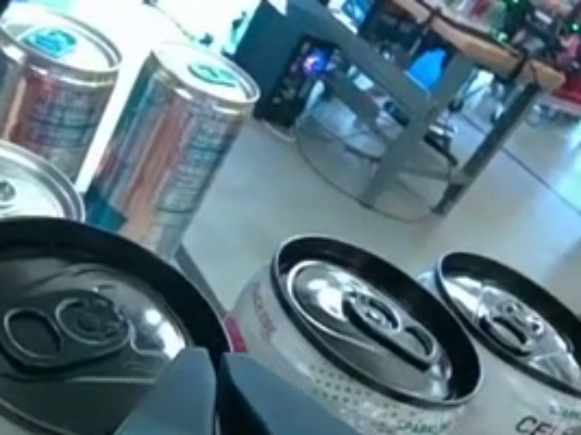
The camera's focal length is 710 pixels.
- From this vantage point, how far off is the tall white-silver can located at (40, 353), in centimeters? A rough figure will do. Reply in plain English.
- The tall white-silver can located at (40, 353) lies at roughly 11 cm from the camera.
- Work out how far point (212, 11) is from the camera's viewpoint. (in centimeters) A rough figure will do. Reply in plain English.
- Looking through the camera, point (212, 11) is about 384 cm away.
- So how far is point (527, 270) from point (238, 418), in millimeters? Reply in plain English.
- The actual distance between point (527, 270) and point (238, 418) is close to 3908 mm.
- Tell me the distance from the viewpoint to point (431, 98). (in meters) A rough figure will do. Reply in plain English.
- Point (431, 98) is at a depth of 3.37 m.
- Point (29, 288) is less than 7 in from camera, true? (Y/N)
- Y
